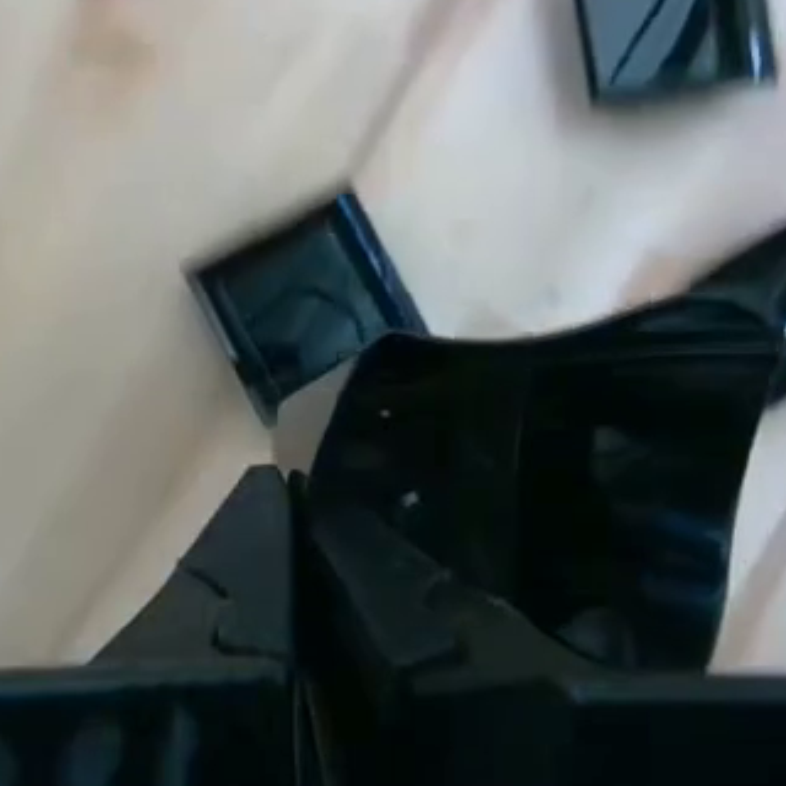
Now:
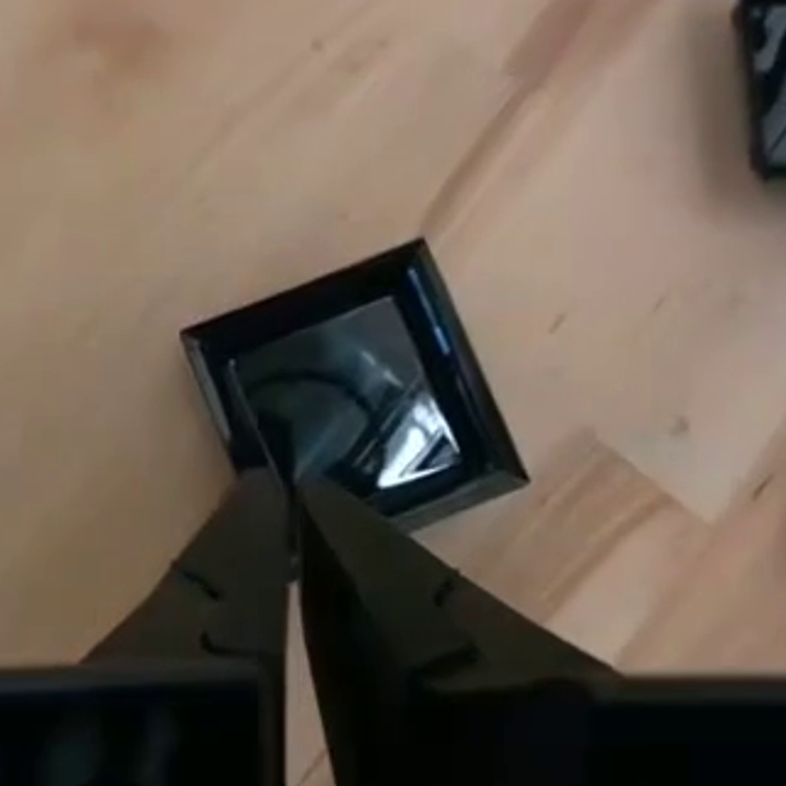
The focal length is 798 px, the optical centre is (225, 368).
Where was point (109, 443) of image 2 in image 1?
[145, 352]
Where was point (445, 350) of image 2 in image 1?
[376, 266]
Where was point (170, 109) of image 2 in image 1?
[159, 103]
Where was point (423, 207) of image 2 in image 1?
[349, 153]
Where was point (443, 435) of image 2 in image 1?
[377, 320]
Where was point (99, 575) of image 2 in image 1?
[150, 444]
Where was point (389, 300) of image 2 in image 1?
[329, 232]
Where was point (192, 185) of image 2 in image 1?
[182, 159]
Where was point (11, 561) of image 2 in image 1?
[88, 440]
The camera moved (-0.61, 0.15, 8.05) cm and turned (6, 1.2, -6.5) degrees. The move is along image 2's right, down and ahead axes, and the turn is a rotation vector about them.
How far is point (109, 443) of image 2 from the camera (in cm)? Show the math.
Match in image 1: (145, 352)
Lens distortion: small
Corrected for the turn = (145, 352) rotated by (-6, -1.2, 6.5) degrees = (125, 426)
Parallax in y = 426 − 443 = -17 px
Pixels from centre = 426 − 368 = 58 px
Depth = (focal length × move down − pixels from centre × move ahead) ÷ parallax = (798 × 0.15 − 58 × 8.05) ÷ (-17) = (119.7 − 466.9) ÷ (-17) = -347.2 ÷ (-17) = 20.4 cm
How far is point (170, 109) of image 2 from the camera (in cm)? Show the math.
Match in image 1: (159, 103)
Lens distortion: small
Corrected for the turn = (159, 103) rotated by (-6, -1.2, 6.5) degrees = (169, 186)
Parallax in y = 186 − 109 = 77 px
Pixels from centre = 186 − 368 = -182 px
Depth = (focal length × move down − pixels from centre × move ahead) ÷ parallax = (798 × 0.15 − (-182) × 8.05) ÷ 77 = (119.7 − (-1465.1)) ÷ 77 = 1584.8 ÷ 77 = 20.6 cm
